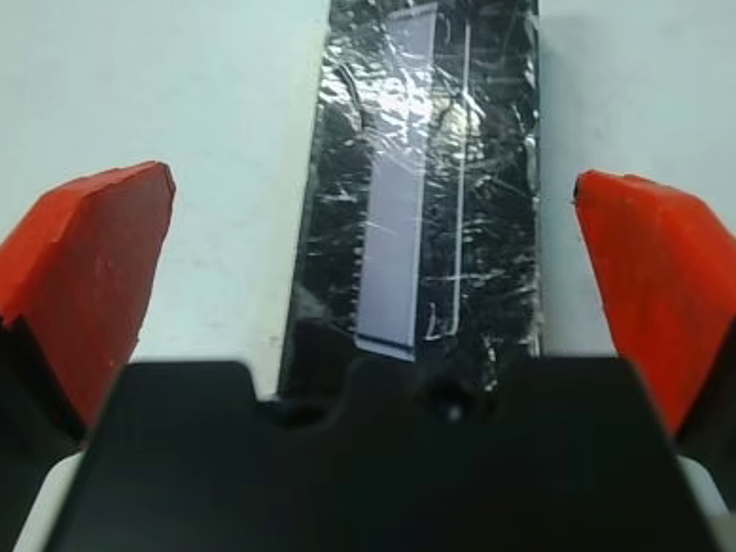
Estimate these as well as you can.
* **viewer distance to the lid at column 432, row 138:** 0.128m
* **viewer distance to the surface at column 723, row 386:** 0.076m
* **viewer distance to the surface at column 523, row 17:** 0.130m
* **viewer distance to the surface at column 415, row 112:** 0.130m
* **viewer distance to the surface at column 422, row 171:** 0.126m
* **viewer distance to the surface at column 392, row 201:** 0.126m
